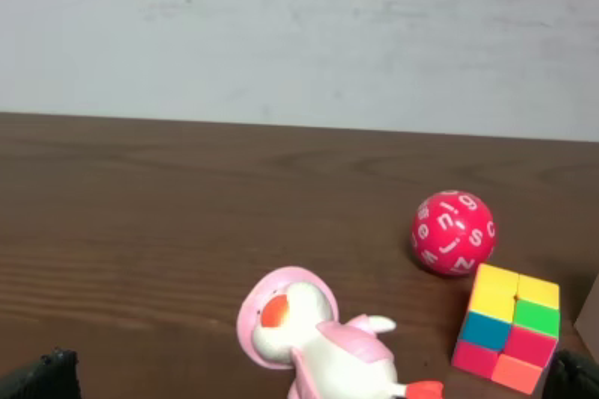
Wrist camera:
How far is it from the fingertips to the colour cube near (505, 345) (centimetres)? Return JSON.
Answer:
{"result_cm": 22.1}
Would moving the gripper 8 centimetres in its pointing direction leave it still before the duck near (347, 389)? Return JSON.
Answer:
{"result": true}
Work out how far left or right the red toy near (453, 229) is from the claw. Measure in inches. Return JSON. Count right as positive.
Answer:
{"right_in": 4.1}
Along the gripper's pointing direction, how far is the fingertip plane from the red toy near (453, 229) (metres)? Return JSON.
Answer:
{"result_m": 0.232}
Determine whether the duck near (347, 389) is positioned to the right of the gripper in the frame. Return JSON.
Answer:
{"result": true}
